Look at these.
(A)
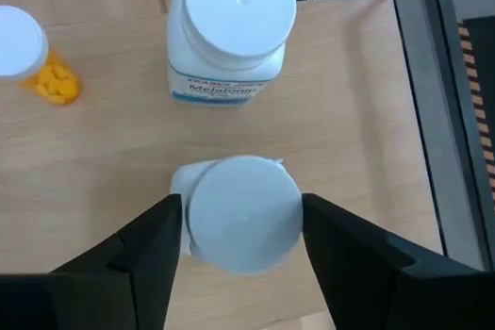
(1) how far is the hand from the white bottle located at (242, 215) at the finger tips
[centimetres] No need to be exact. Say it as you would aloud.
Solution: one centimetre
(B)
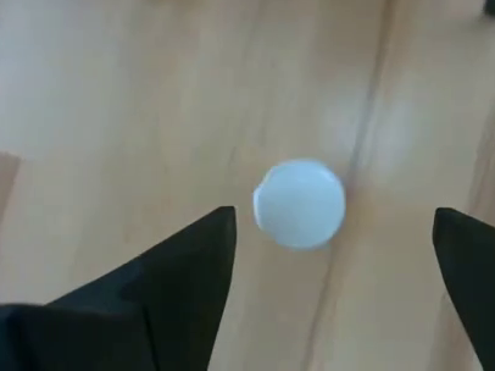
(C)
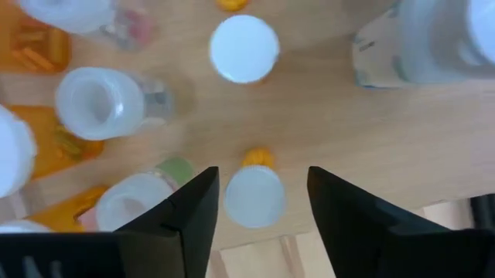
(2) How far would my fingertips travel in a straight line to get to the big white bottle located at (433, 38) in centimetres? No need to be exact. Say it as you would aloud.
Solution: eight centimetres
